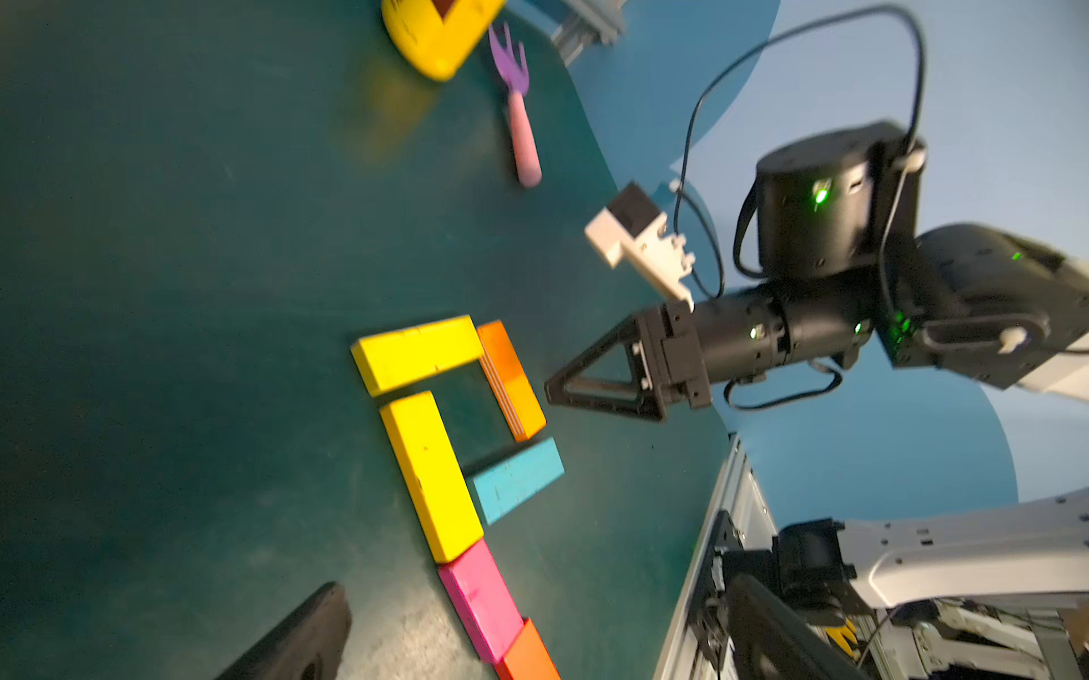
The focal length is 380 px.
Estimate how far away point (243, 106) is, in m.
0.209
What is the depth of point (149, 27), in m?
0.187
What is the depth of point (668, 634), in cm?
36.4
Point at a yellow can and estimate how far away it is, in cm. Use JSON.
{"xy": [437, 29], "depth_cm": 29.1}
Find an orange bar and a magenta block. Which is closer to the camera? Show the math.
Orange bar: pixel (508, 381), depth: about 28.2 cm
Magenta block: pixel (471, 577), depth: about 21.6 cm
Compare the depths: 21.6 < 28.2
Closer: magenta block
